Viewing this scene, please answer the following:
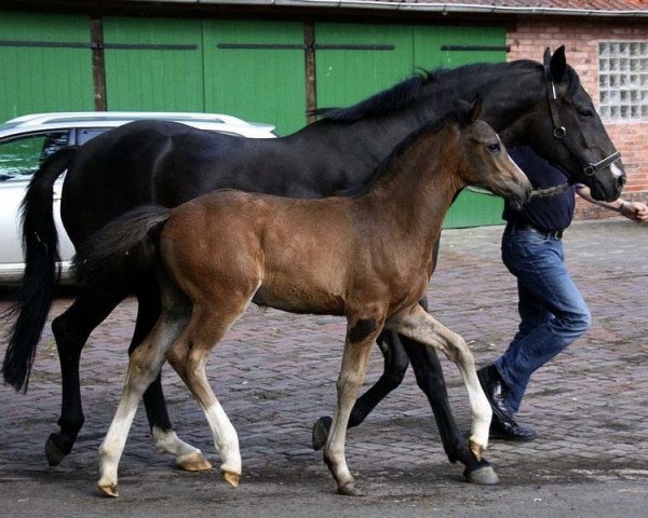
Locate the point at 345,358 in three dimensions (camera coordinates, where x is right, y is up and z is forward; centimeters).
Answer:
(10, -46, 626)

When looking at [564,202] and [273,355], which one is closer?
[564,202]

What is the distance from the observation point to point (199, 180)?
7.30 metres

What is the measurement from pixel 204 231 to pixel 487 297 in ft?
23.8

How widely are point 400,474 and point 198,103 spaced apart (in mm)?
11421

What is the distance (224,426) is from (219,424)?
22 mm

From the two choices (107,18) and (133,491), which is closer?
(133,491)

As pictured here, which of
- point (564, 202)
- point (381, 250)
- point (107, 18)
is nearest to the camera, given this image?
point (381, 250)

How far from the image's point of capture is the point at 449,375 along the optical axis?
9.39 m

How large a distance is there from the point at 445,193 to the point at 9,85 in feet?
35.0

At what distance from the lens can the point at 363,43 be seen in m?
18.8

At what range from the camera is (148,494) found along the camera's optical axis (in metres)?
6.31

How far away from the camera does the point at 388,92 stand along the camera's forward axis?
736 cm

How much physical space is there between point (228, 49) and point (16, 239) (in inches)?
228

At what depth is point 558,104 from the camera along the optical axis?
284 inches

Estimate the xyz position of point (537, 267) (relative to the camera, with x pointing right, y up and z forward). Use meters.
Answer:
(1.16, -0.04, 7.34)

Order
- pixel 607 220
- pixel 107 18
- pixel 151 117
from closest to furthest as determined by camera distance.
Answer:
pixel 151 117 < pixel 107 18 < pixel 607 220

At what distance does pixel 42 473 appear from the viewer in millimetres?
6848

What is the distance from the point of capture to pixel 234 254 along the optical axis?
6.09 meters

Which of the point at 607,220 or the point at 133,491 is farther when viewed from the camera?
the point at 607,220

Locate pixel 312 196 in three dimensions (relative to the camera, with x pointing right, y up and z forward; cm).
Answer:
(-6, 33, 711)

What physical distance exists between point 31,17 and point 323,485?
1089cm

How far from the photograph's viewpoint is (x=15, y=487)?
6.48 meters
